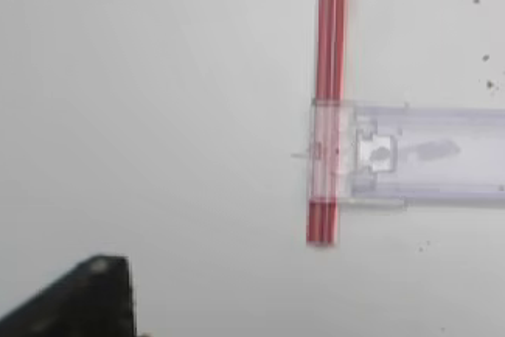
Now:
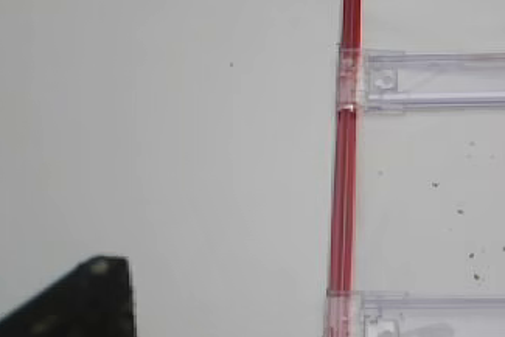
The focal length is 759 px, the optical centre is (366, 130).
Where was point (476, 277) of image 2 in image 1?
[489, 84]
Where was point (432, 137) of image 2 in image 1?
out of view
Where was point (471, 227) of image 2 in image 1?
[488, 22]
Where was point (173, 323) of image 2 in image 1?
[133, 130]
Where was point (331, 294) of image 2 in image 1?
[318, 104]
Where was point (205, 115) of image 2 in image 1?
out of view
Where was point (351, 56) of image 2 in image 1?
out of view
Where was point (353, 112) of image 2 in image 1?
out of view
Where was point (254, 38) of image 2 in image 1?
out of view
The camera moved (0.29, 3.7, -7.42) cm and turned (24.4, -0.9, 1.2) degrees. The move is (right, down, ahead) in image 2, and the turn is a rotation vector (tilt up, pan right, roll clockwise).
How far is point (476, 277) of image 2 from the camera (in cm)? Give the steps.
Match in image 1: (489, 84)
Lens distortion: small
Corrected for the turn = (489, 84) rotated by (-24.4, 0.9, -1.2) degrees = (513, 418)
Disparity in y = 418 - 277 = 141 px
Pixels from centre = 418 - 130 = 288 px
Depth = (focal length × move down - pixels from centre × move ahead) / disparity = (759 × 3.7 - 288 × (-7.42)) / 141 = (2808.3 - (-2136.96)) / 141 = 4945.26 / 141 = 35.1 cm
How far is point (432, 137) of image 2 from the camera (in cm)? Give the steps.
Match in image 1: out of view, so can't triangulate
Estimated depth ≈ 39.0 cm
